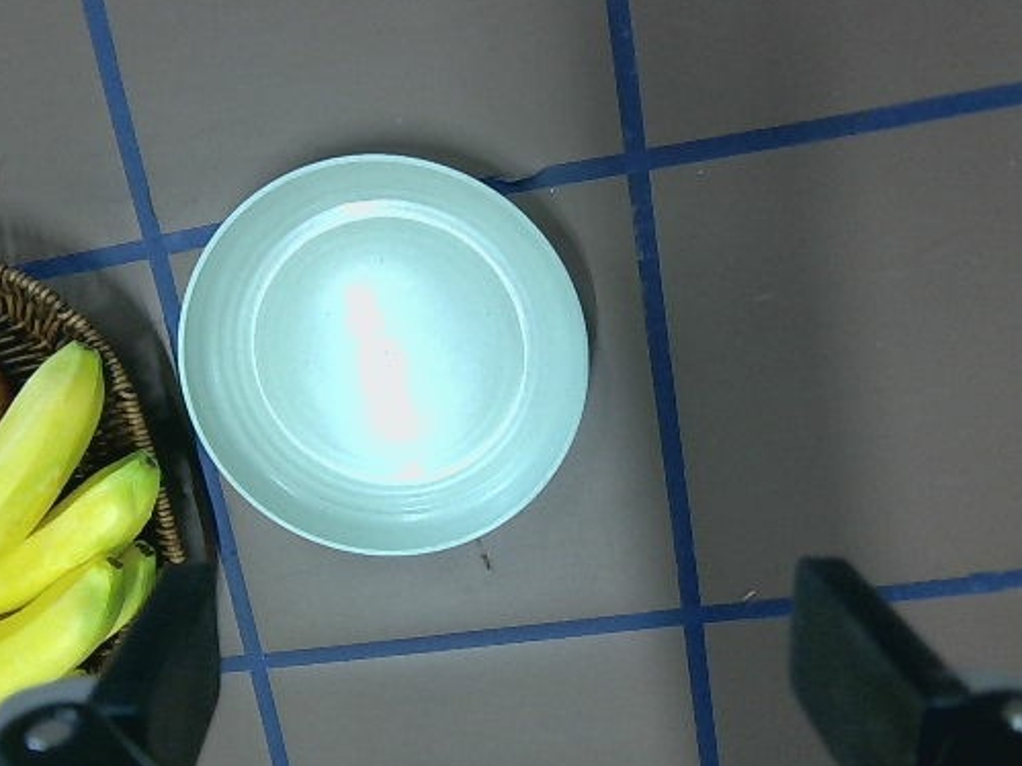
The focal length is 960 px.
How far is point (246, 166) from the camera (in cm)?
46.0
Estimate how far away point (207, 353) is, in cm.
46.9
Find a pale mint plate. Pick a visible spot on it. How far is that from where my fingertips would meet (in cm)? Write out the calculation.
Where the fingertips would meet: pixel (502, 579), depth ≈ 15.9 cm
Pale mint plate: pixel (384, 334), depth ≈ 46.9 cm
Forward = object depth - fingertip depth = 46.9 - 15.9 = 31.0 cm
Right of the fingertips ≈ -3.6 cm
Down from the fingertips ≈ -4.4 cm
Distance = sqrt(forward^2 + right^2 + down^2) = sqrt(31.0^2 + (-3.6)^2 + (-4.4)^2) = 31.5 cm
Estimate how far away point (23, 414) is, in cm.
43.1
